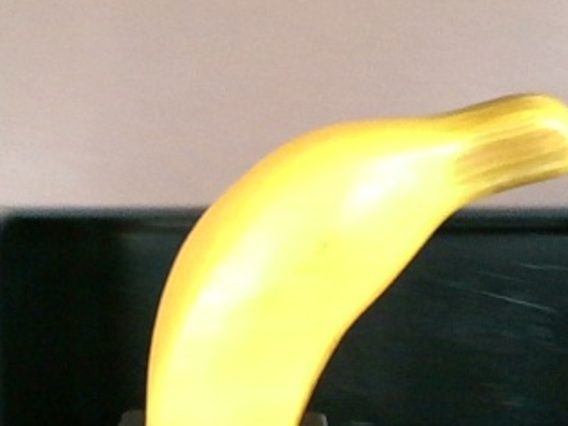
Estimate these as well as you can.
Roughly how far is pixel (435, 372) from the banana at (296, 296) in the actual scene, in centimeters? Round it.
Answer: It comes to 25 centimeters.
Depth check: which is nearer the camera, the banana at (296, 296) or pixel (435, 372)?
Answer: Going with the banana at (296, 296).
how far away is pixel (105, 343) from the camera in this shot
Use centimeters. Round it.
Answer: 37 centimeters, roughly.
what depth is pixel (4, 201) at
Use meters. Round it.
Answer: Maybe 0.38 meters.
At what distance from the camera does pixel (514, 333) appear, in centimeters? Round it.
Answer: Roughly 36 centimeters.
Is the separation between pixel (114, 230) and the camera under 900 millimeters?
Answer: yes
